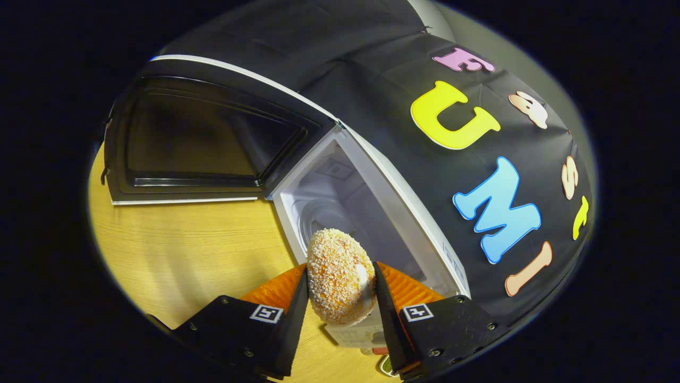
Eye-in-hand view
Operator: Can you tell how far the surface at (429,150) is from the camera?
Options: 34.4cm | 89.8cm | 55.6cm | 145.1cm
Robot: 55.6cm
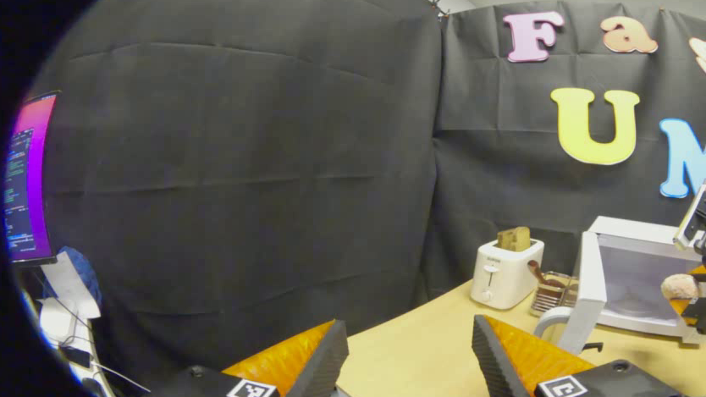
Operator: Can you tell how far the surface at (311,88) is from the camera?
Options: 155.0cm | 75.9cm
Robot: 75.9cm
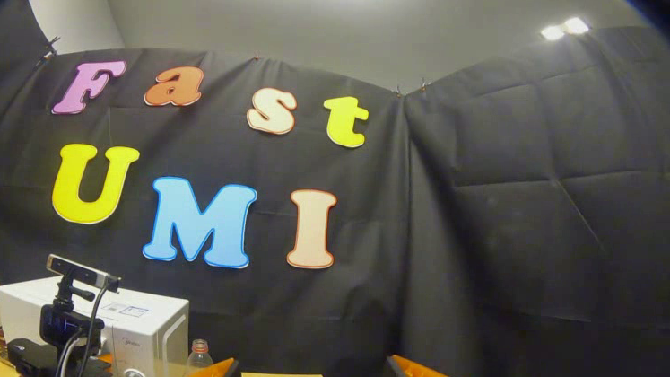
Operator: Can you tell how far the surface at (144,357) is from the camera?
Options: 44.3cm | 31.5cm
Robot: 31.5cm
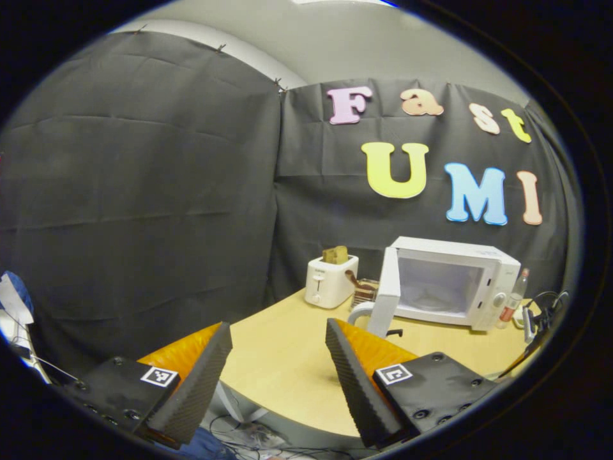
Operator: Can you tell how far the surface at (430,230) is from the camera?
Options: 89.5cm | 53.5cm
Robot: 89.5cm
